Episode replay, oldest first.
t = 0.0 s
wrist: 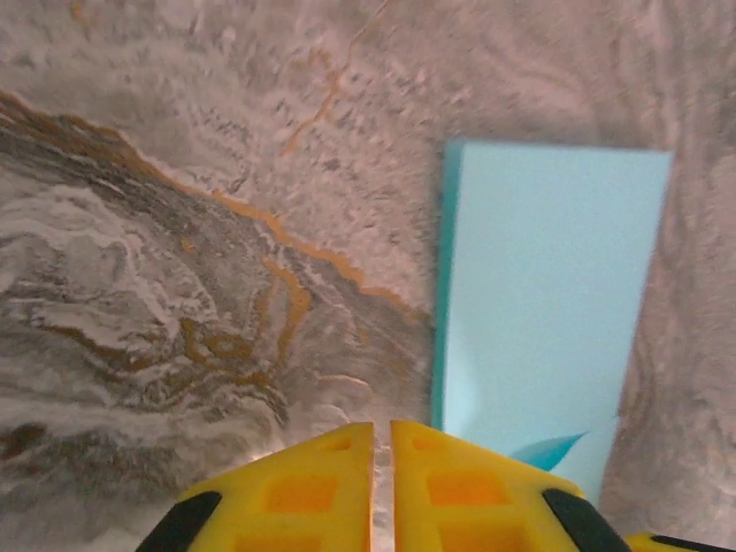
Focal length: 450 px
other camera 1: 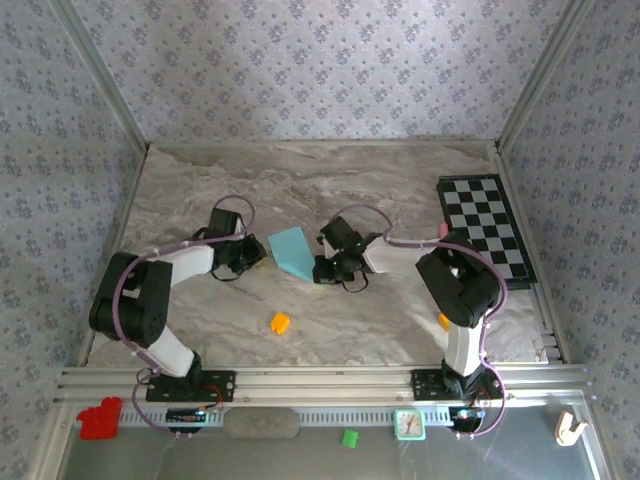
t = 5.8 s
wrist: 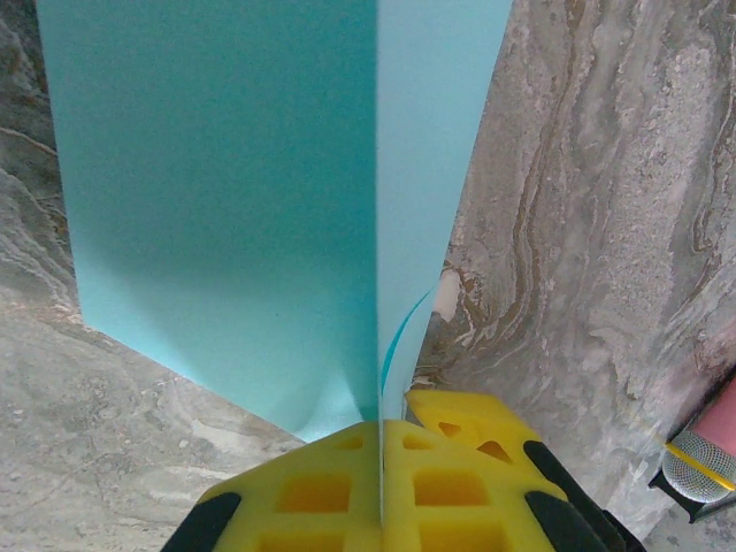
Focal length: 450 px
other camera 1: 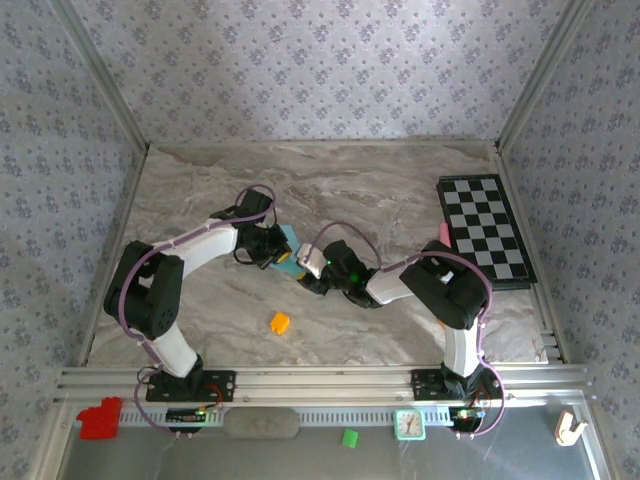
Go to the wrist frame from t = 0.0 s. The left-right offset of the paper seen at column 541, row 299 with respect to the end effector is 4.5cm to the right.
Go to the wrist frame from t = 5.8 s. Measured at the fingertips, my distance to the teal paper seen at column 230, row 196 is 6.1cm.
